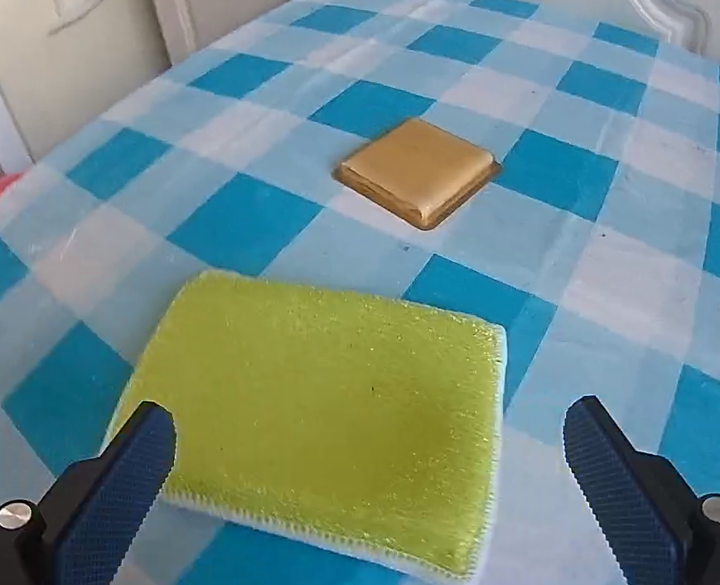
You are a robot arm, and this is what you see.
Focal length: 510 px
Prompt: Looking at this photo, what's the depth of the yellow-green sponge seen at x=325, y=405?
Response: 15.6 centimeters

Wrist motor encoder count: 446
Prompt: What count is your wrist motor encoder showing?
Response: My wrist motor encoder is showing a count of 446.

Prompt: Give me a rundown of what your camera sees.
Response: A table is covered with a blue and white checked cloth. A fuzzy yellow-green rectangle with pale stitched edges lies near my open gripper fingers, and a flat, square gold item sits farther back. Pale surfaces are visible beyond the table.

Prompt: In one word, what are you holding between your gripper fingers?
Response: Nothing

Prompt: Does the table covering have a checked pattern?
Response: Yes, it does.

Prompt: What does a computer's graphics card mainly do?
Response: It mainly produces the images that are shown on a screen.

